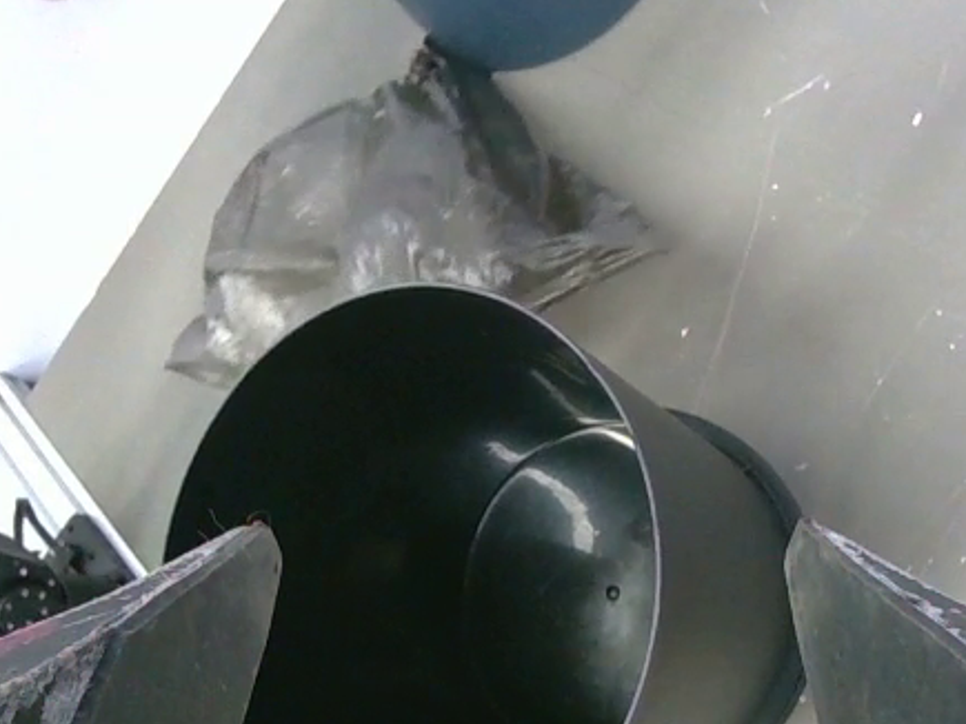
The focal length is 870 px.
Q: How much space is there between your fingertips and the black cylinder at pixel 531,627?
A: It measures 40.5 centimetres.
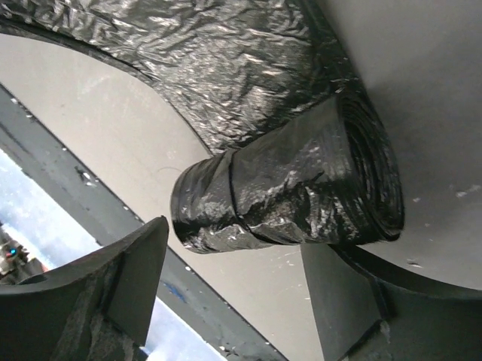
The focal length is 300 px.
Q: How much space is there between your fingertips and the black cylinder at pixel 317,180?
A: It measures 7.3 centimetres.
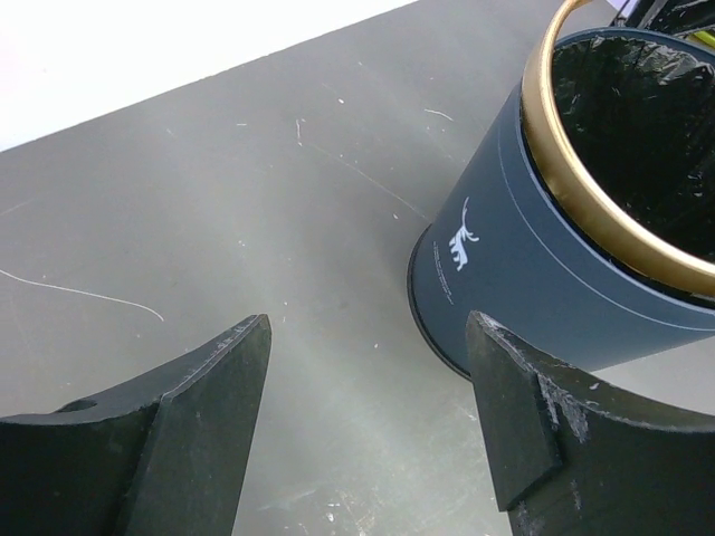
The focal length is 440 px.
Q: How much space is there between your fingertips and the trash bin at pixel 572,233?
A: It measures 13.9 centimetres.
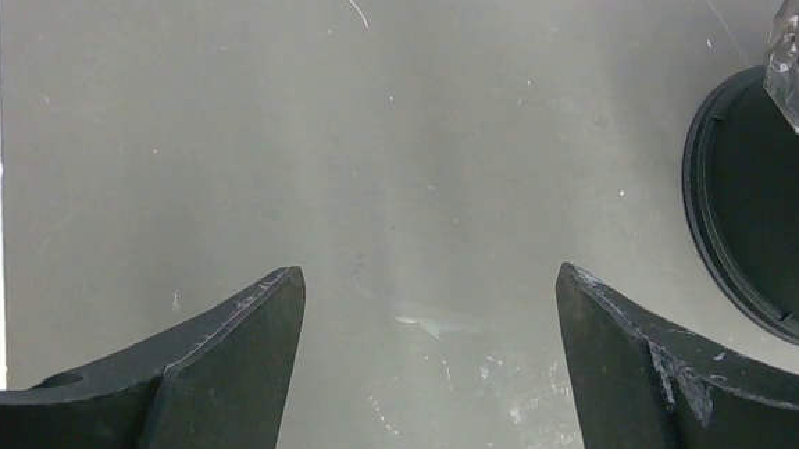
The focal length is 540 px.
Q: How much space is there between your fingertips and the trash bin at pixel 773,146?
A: It measures 30.5 centimetres.
